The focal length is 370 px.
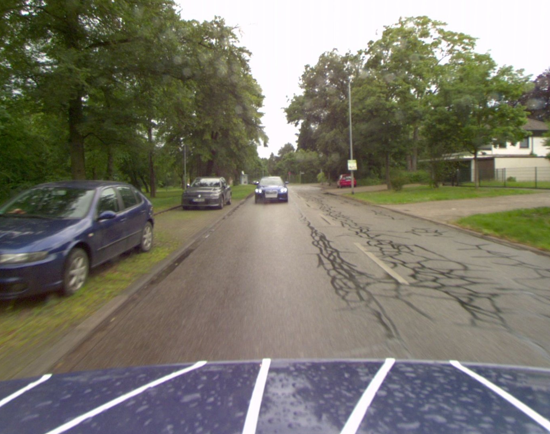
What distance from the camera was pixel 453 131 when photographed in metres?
23.2

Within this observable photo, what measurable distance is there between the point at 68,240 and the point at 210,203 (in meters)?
10.8

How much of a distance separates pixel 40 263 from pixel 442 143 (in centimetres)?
2658

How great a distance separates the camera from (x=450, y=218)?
13.0 meters

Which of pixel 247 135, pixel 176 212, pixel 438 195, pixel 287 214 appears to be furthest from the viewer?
pixel 247 135

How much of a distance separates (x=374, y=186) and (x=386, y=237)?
2859 cm

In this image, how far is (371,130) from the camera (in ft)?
88.3

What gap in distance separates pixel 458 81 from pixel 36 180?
4127 cm

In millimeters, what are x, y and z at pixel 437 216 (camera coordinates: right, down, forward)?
(5951, -61, 13716)

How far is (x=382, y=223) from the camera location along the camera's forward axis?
12.3m

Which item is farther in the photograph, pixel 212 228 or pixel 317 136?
pixel 317 136

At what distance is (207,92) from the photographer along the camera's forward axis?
15889mm

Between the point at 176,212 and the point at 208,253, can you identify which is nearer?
the point at 208,253

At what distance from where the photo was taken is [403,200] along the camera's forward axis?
20040 mm

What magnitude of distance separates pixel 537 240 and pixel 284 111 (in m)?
41.3

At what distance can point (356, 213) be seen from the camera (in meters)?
15.0

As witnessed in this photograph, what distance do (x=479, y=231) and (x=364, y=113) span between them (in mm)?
19136

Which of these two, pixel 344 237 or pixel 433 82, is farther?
pixel 433 82

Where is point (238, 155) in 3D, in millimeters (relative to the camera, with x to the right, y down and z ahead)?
(-3329, -5641, 32441)

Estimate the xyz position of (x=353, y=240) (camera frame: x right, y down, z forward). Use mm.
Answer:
(1890, 527, 9042)

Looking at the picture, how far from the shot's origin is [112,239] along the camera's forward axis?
573cm

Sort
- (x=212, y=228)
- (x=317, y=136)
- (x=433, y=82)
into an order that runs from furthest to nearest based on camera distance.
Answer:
(x=317, y=136) > (x=433, y=82) > (x=212, y=228)

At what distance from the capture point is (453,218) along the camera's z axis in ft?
42.6
